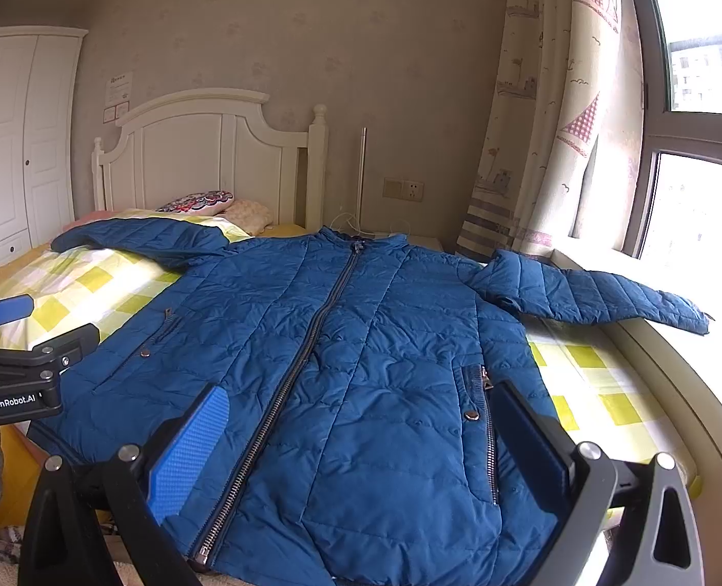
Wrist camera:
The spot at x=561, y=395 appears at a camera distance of 0.30 m.
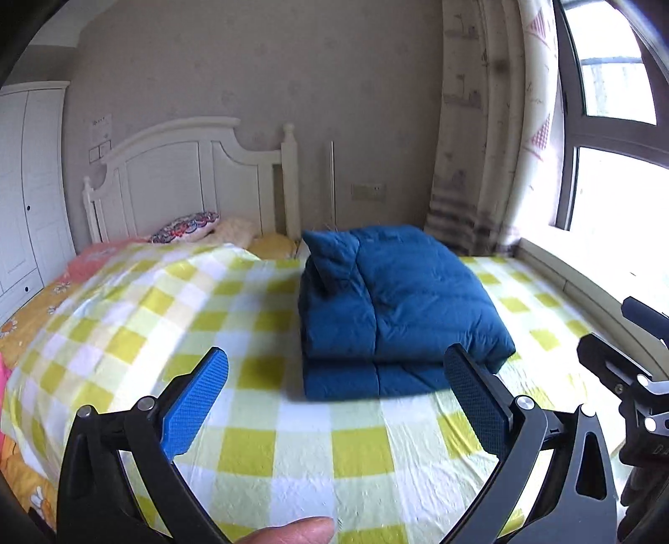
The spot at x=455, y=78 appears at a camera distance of 0.76 m.
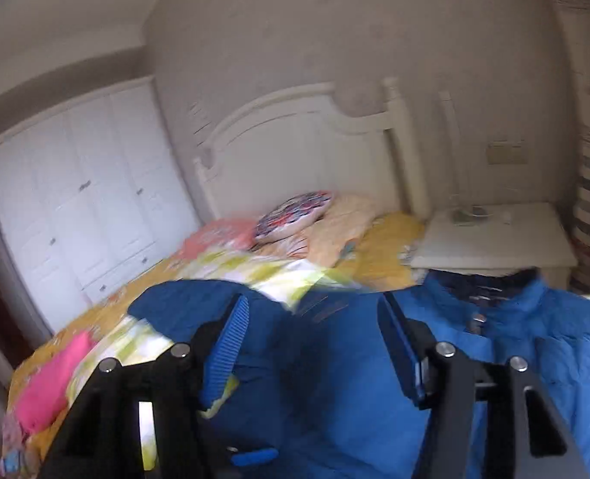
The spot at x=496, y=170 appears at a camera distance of 0.74 m.
